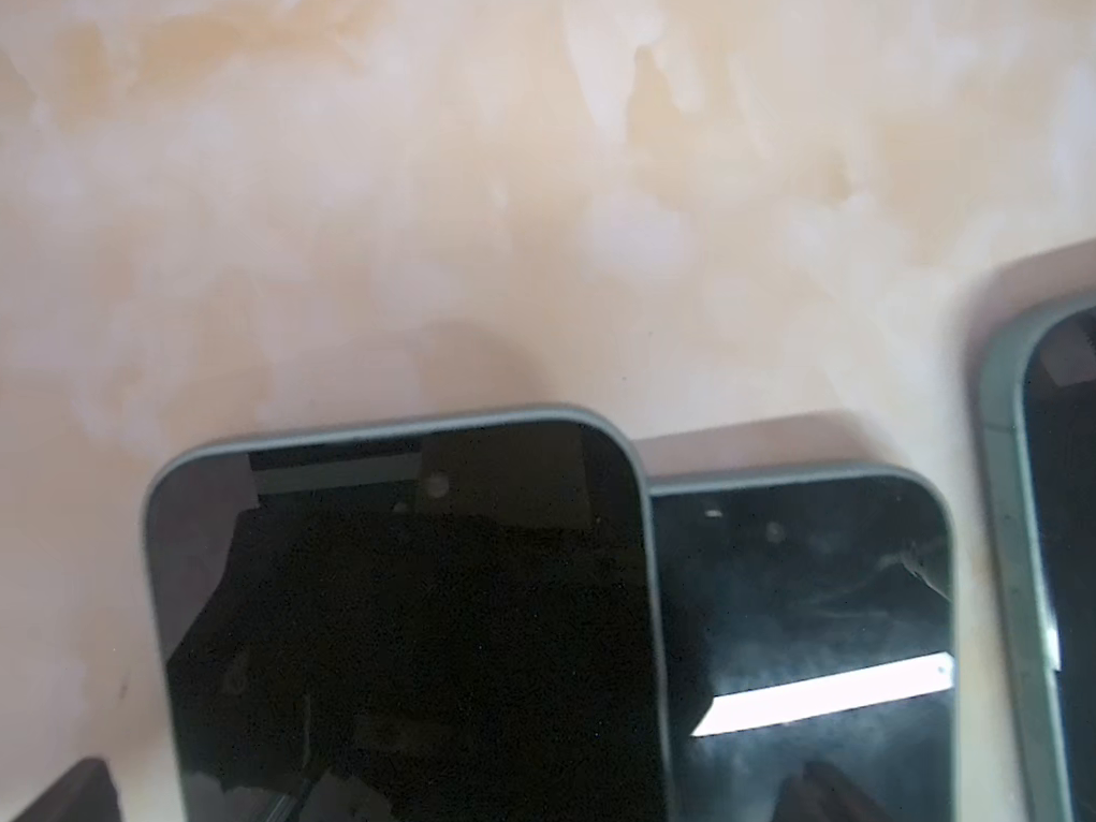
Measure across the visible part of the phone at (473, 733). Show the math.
True span ≈ 7.5 cm
Edges: (178, 763), (666, 714)
Apparent span = √((666 − 178)² + (763 − 714)²) = 490 px
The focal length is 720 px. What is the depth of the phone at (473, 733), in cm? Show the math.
Depth = focal length × true span ÷ apparent span = 720 × 7.5 ÷ 490 = 11.0 cm
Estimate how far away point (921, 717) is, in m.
0.116
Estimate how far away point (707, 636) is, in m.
0.112
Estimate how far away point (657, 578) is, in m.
0.110
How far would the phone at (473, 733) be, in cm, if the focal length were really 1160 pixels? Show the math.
Depth = focal length × true span ÷ apparent span = 1160 × 7.5 ÷ 490 = 17.8 cm
